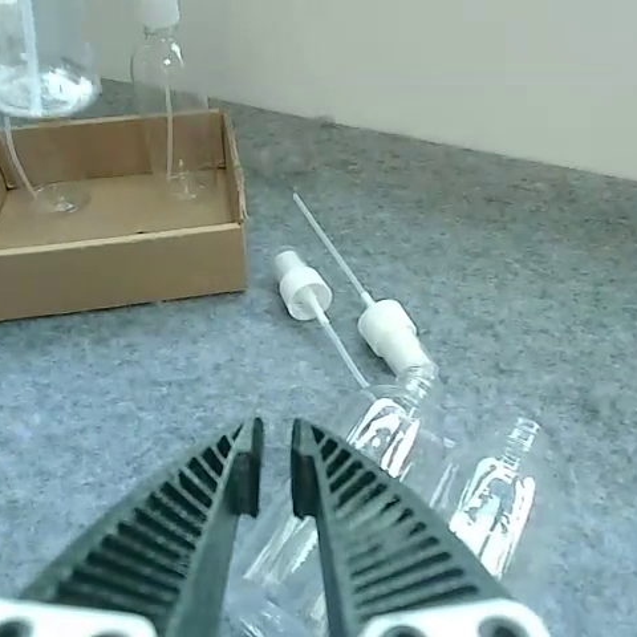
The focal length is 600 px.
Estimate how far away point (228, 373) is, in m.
0.273
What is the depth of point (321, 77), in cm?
46.1
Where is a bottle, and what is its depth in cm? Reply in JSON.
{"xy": [167, 89], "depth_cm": 34.5}
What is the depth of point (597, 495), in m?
0.222
